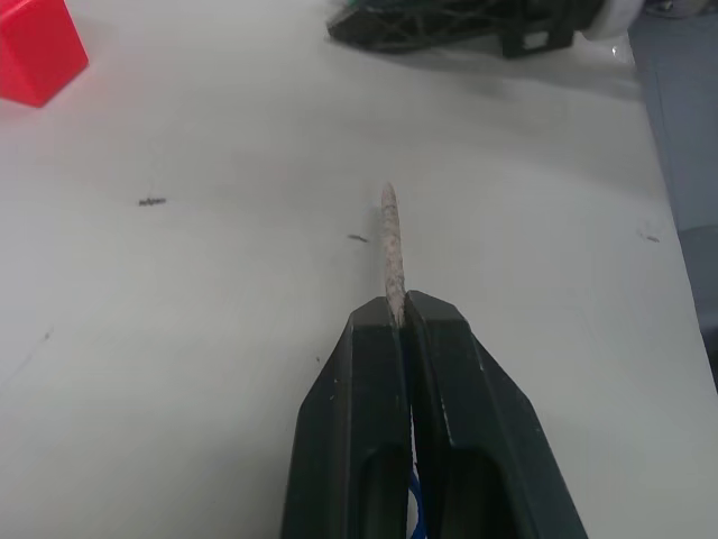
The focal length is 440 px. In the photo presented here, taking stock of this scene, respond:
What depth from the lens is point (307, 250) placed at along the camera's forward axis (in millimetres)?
125

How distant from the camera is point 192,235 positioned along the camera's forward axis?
125 millimetres

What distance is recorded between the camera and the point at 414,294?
9.5 centimetres

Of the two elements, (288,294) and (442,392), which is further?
(288,294)

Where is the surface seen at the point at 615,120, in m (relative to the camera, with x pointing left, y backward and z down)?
(-0.105, -0.179, -0.061)

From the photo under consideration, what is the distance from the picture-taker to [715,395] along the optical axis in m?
0.11

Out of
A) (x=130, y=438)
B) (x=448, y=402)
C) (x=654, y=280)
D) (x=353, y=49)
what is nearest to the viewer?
(x=448, y=402)

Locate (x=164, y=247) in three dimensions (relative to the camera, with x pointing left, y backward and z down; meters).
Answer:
(0.054, -0.122, -0.006)

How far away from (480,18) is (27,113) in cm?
16.8

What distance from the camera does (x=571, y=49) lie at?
20.5 centimetres

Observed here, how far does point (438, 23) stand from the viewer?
0.17 metres

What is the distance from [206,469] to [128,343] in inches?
1.44

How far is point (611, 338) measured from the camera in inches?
4.73

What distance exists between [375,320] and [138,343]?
62 mm

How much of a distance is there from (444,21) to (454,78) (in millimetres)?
21

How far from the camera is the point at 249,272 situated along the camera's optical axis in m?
0.12

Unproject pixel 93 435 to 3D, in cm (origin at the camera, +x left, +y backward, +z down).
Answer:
(5.6, -9.3, 3.5)

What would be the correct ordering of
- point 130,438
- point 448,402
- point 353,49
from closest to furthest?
point 448,402
point 130,438
point 353,49

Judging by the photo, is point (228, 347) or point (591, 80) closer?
point (228, 347)

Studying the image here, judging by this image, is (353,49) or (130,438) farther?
(353,49)

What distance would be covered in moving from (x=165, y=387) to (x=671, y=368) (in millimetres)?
129

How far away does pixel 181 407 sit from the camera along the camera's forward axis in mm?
98

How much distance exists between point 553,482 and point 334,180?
108 millimetres
